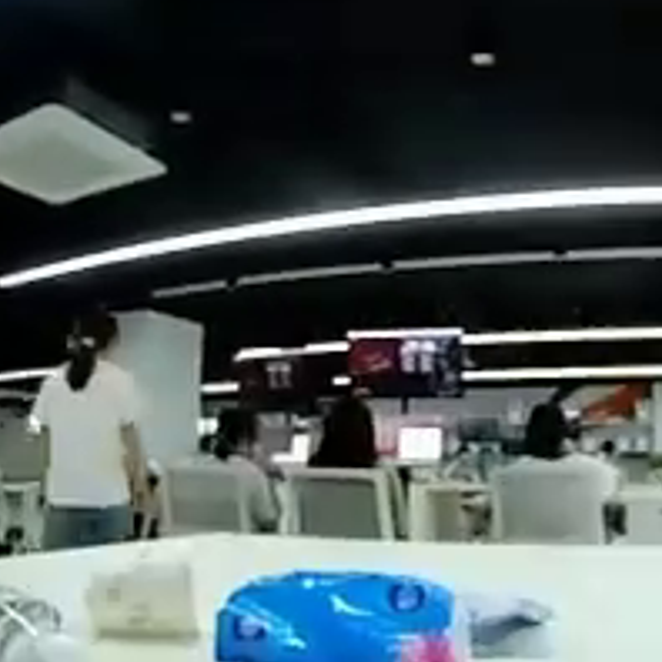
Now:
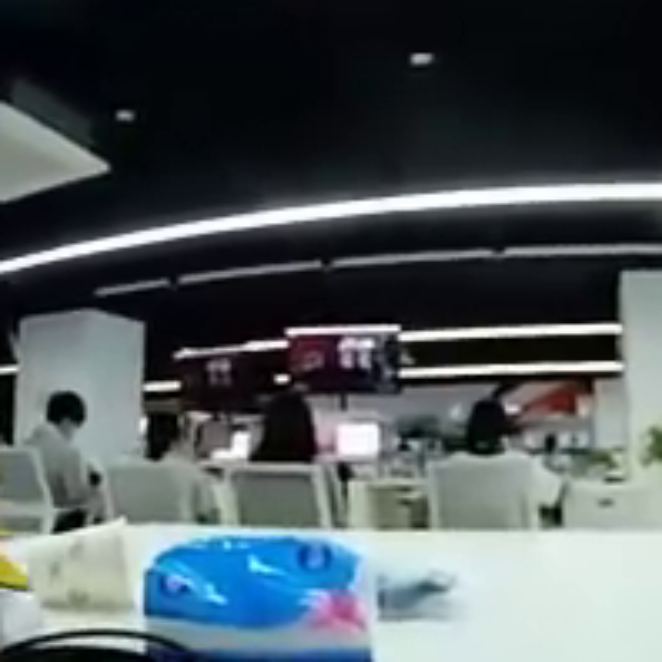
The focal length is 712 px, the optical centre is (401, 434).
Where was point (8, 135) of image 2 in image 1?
[62, 137]
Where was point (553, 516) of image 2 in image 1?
[616, 524]
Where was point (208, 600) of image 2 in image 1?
[287, 644]
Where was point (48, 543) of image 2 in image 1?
[106, 556]
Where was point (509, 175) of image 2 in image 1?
[570, 177]
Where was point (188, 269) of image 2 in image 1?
[247, 271]
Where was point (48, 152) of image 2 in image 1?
[104, 154]
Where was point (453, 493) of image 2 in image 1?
[517, 500]
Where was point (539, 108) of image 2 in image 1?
[600, 109]
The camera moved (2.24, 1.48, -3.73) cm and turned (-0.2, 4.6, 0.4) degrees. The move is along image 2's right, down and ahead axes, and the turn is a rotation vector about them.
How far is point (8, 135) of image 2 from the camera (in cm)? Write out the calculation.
Same point in image 1: (62, 137)
Lens distortion: too large to triangulate
Depth by eye ~ 315.0 cm
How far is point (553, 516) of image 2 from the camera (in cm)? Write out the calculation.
Same point in image 1: (616, 524)
Lens distortion: too large to triangulate
Depth by eye ~ 328.4 cm
